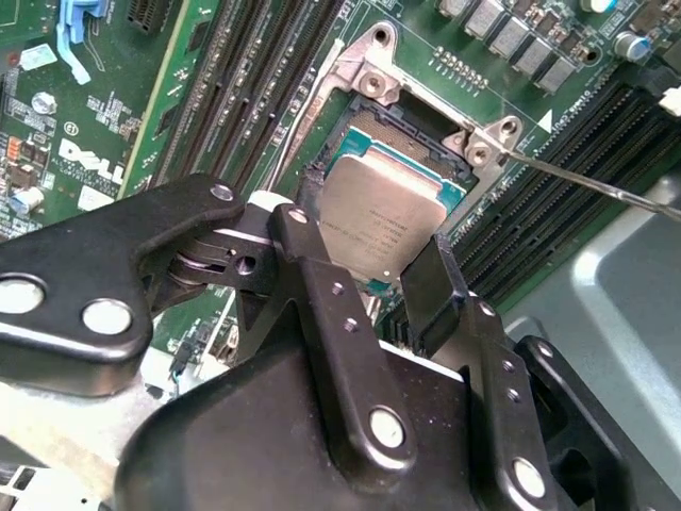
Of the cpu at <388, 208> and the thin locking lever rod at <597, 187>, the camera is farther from the cpu.
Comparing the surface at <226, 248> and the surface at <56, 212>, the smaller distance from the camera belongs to the surface at <226, 248>.
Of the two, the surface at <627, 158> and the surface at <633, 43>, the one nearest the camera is the surface at <633, 43>.
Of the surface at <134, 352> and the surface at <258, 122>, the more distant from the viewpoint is the surface at <258, 122>.
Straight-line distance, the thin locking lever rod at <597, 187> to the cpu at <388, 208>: 61 mm.
